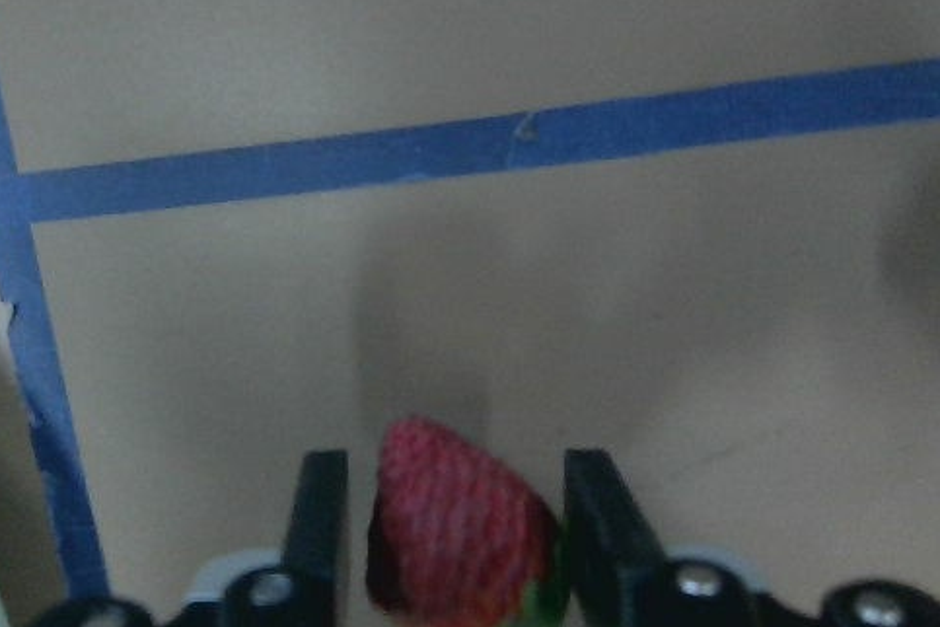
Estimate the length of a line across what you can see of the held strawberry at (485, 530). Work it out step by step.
Physical span: about 3.3 cm
Edges: (370, 530), (567, 530)
Apparent span = 567 - 370 = 197 px
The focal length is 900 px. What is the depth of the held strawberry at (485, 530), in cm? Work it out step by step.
Depth = focal length * physical span / apparent span = 900 * 3.3 / 197 = 15.1 cm
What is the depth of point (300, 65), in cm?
15.9
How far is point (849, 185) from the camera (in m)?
0.150
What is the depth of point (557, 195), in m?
0.157
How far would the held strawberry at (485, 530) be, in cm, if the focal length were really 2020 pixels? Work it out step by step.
Depth = focal length * physical span / apparent span = 2020 * 3.3 / 197 = 33.8 cm
